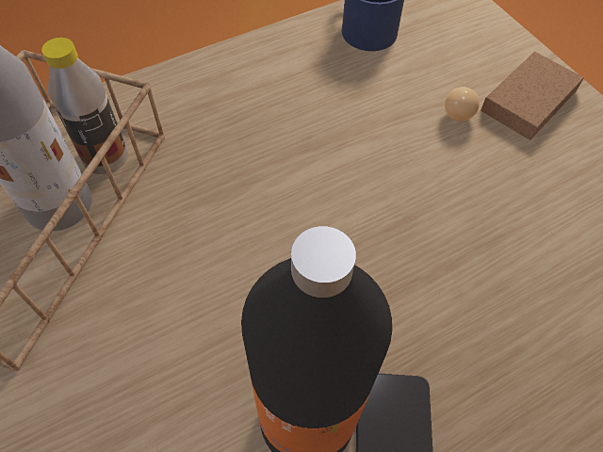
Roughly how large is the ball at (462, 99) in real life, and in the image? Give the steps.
Physical size ≈ 4.2 cm
Edge pixels: (462, 87), (462, 121)
Size in the image = 121 - 87 = 34 px
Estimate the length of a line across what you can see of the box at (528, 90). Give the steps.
Physical size ≈ 8.0 cm
Edge pixels: (510, 74), (554, 114)
Size in the image = √((554 - 510)² + (114 - 74)²) = 59 px
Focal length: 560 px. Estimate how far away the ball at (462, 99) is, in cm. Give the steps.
Distance from the camera = focal length × physical size / size in the image = 560 × 4.2 / 34 = 69.2 cm
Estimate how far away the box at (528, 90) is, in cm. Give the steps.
Distance from the camera = focal length × physical size / size in the image = 560 × 8.0 / 59 = 75.9 cm
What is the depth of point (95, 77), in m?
0.583
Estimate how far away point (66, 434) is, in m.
0.511
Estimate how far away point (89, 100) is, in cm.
57.7
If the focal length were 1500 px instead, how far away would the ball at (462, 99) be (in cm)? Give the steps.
Distance from the camera = focal length × physical size / size in the image = 1500 × 4.2 / 34 = 185.3 cm
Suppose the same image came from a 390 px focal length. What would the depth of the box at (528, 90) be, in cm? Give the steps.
Distance from the camera = focal length × physical size / size in the image = 390 × 8.0 / 59 = 52.9 cm
